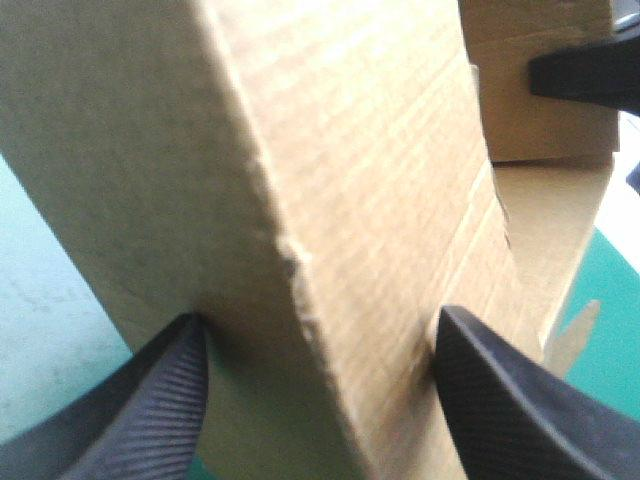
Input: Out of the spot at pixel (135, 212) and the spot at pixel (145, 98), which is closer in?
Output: That's the spot at pixel (145, 98).
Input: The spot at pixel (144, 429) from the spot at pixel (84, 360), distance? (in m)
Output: Just about 0.315 m.
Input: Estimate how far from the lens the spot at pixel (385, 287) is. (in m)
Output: Looks like 0.110 m.
